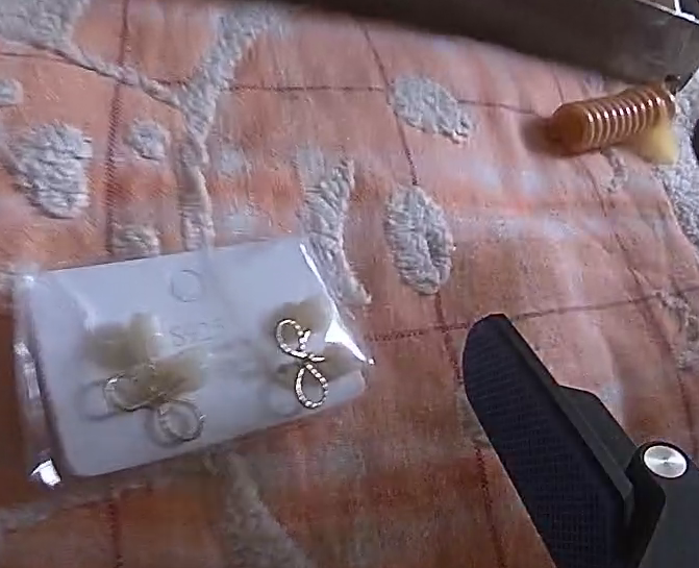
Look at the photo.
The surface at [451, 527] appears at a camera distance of 5.2 in.
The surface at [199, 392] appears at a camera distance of 4.5 in.
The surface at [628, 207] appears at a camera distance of 8.4 in.
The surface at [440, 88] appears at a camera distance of 7.8 in.
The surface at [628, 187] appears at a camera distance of 8.7 in.
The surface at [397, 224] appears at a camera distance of 6.4 in.
